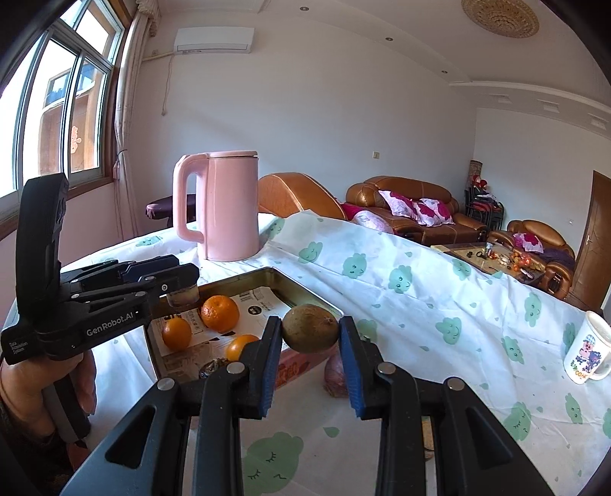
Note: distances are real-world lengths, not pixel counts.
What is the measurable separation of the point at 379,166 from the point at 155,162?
265.4cm

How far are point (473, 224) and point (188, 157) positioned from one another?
3.634 meters

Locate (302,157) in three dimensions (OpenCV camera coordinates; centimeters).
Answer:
(-6.3, -116.5, 240.6)

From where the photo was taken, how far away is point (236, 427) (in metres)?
0.054

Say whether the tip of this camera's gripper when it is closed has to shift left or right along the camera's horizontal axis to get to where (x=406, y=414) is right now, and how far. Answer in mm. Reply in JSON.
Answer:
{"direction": "right", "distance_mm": 28}

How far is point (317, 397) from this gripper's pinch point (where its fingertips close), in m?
0.117

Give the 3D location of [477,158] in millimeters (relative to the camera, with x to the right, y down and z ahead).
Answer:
(3306, -2035, 3362)

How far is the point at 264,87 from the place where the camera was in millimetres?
1915

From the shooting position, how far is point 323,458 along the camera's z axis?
5.53 inches

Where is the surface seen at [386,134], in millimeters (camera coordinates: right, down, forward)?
(1029, -1693, 2646)

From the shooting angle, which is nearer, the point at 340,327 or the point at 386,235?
the point at 340,327

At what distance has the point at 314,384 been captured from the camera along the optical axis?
214mm

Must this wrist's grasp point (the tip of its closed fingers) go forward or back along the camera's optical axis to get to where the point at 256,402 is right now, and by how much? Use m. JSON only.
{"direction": "back", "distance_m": 0.064}

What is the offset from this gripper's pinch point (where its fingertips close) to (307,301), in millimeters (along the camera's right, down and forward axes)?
(-2, 14, 172)

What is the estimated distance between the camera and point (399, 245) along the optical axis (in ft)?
1.435

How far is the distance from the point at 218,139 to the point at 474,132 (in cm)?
456.8

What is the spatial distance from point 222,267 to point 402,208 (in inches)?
91.32

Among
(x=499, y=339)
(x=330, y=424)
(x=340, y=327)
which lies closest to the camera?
(x=340, y=327)

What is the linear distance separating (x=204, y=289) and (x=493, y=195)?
4.655 meters

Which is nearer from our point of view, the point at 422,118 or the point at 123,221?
the point at 123,221

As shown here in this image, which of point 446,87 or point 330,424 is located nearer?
point 330,424

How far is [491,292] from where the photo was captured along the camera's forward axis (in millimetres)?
321

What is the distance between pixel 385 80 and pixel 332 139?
1.272 m

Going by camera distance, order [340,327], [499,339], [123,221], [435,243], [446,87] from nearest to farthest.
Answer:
[340,327] < [499,339] < [123,221] < [435,243] < [446,87]

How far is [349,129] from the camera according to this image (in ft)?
8.050

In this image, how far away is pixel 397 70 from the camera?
89.30 inches

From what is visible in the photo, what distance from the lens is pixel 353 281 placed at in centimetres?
41.4
